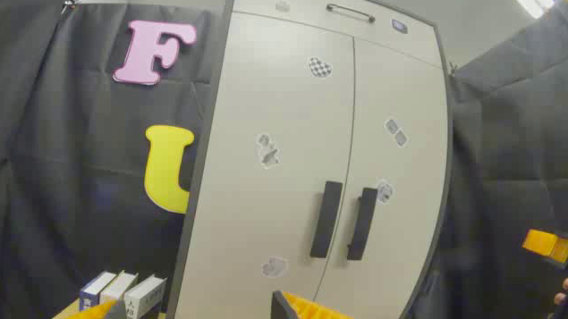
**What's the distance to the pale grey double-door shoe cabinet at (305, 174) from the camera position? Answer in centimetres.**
52.1

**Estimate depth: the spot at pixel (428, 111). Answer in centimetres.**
61.6

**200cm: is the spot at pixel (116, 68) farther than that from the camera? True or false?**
false

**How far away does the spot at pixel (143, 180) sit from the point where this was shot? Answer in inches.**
35.7

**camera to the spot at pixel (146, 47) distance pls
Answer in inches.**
38.8

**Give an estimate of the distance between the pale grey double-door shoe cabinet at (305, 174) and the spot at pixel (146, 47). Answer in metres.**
0.928

